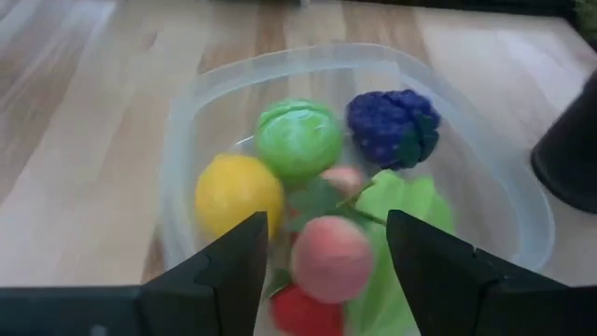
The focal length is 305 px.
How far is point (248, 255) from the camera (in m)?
0.078
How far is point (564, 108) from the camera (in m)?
0.259
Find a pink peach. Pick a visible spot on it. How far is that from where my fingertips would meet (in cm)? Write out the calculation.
Where the fingertips would meet: pixel (329, 221), depth: about 10.9 cm
Pink peach: pixel (330, 258), depth: about 11.9 cm
Ahead = object depth - fingertip depth = 11.9 - 10.9 = 1.0 cm
Right of the fingertips: about 0.2 cm
Down from the fingertips: about 1.6 cm
Straight-line distance = sqrt(ahead^2 + right^2 + down^2) = sqrt(1.0^2 + 0.2^2 + 1.6^2) = 1.9 cm
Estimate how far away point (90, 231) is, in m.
0.167
